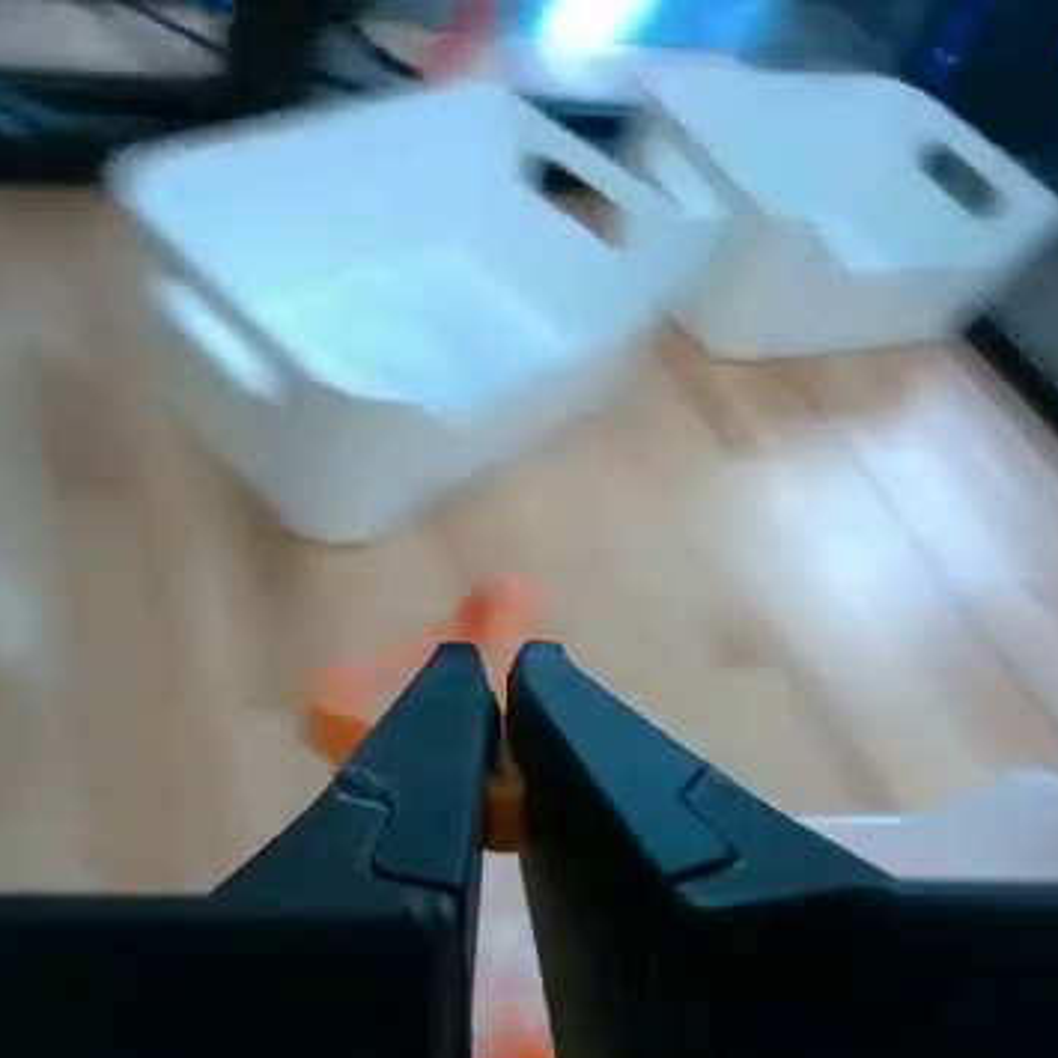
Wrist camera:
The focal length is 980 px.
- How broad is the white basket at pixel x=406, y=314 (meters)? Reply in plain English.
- Edge to edge, the white basket at pixel x=406, y=314 spans 0.225 meters.
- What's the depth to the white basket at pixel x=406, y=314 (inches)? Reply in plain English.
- The white basket at pixel x=406, y=314 lies at roughly 17.2 inches from the camera.
